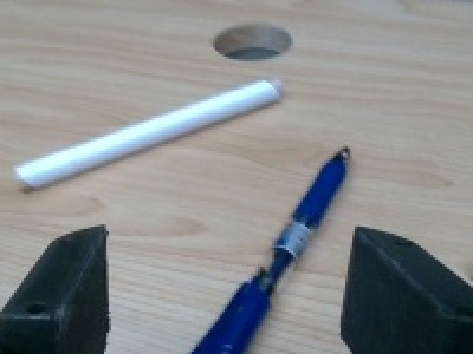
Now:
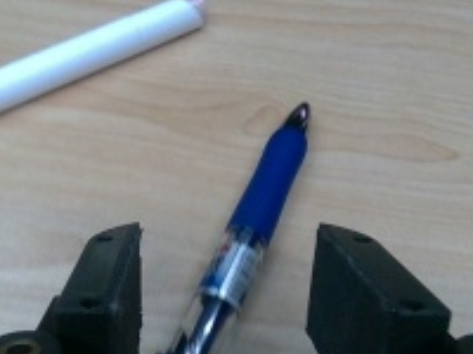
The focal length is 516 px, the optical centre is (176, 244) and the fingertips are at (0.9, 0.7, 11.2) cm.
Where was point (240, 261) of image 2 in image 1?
[298, 232]
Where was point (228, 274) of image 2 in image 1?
[290, 238]
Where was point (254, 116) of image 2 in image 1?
[312, 156]
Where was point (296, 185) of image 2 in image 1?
[337, 197]
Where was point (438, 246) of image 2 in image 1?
[432, 236]
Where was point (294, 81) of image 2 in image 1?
[341, 135]
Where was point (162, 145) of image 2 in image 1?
[249, 171]
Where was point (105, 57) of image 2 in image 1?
[213, 117]
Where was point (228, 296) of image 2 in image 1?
[290, 249]
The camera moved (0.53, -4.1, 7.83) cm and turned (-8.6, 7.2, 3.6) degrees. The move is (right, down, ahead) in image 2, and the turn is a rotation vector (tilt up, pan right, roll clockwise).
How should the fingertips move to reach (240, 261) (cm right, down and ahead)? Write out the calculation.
In image 1: (298, 232)
Lens distortion: small
Corrected for the turn = (298, 232) rotated by (8.6, -7.2, -3.6) degrees = (229, 149)
Disparity in y = 149 - 261 = -112 px
Pixels from centre = 149 - 244 = -95 px
Depth = (focal length * move down - pixels from centre * move ahead) / disparity = (516 * (-4.1) - (-95) * 7.83) / (-112) = (-2115.6 - (-743.85)) / (-112) = -1371.75 / (-112) = 12.2 cm
Right of the camera = (x - centre x) * depth / focal length = (240 - 176) * 12.2 / 516 = 1.5 cm
Down from the camera = (y - centre y) * depth / focal length = (261 - 244) * 12.2 / 516 = 0.4 cm
From the fingertips = (right, down, depth) - fingertips = (1.5, 0.4, 12.2) - (0.9, 0.7, 11.2) = (0.6, -0.3, 1.0) cm
Between the fingers? maybe
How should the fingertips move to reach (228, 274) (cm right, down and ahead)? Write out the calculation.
In image 1: (290, 238)
Lens distortion: small
Corrected for the turn = (290, 238) rotated by (8.6, -7.2, -3.6) degrees = (221, 156)
Disparity in y = 156 - 274 = -118 px
Pixels from centre = 156 - 244 = -88 px
Depth = (focal length * move down - pixels from centre * move ahead) / disparity = (516 * (-4.1) - (-88) * 7.83) / (-118) = (-2115.6 - (-689.04)) / (-118) = -1426.56 / (-118) = 12.1 cm
Right of the camera = (x - centre x) * depth / focal length = (228 - 176) * 12.1 / 516 = 1.2 cm
Down from the camera = (y - centre y) * depth / focal length = (274 - 244) * 12.1 / 516 = 0.7 cm
From the fingertips = (right, down, depth) - fingertips = (1.2, 0.7, 12.1) - (0.9, 0.7, 11.2) = (0.3, 0.0, 0.9) cm
Between the fingers? maybe
